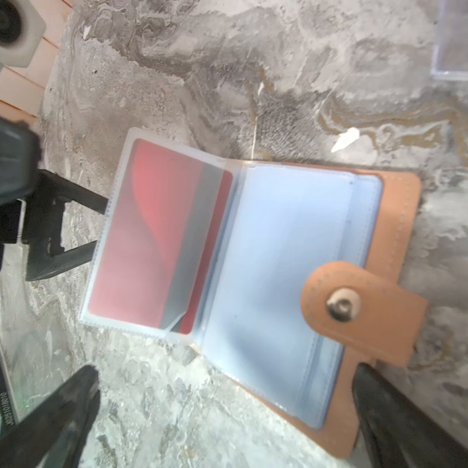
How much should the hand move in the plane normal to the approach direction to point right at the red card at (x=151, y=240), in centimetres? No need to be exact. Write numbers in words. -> four centimetres left, then three centimetres up
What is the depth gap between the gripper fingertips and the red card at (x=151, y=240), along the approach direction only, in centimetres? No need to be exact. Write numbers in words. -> five centimetres
